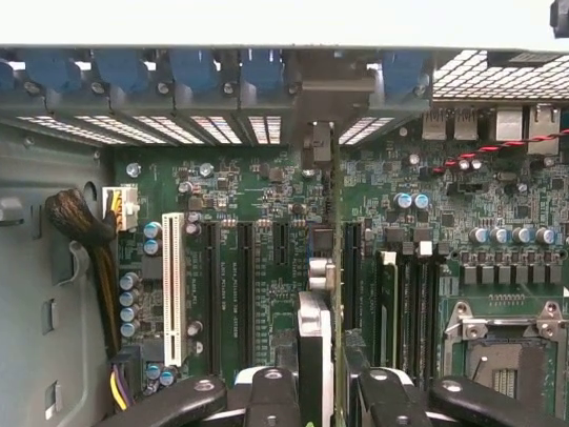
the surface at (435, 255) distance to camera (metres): 0.228
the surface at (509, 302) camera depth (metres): 0.246
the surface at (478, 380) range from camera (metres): 0.245
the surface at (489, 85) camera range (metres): 0.180
